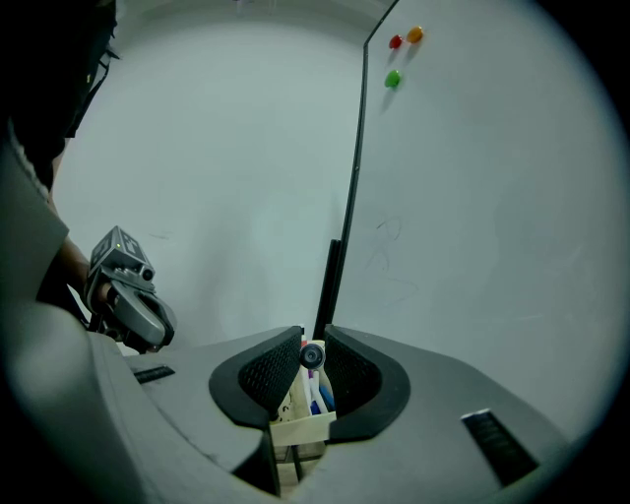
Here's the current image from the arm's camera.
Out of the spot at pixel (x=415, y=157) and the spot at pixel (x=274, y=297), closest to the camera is the spot at pixel (x=415, y=157).
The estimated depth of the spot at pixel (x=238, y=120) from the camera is 19.4 inches.
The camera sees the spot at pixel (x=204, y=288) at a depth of 21.7 inches.
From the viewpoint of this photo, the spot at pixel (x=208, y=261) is 21.5 inches away.
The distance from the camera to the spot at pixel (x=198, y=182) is 19.5 inches.
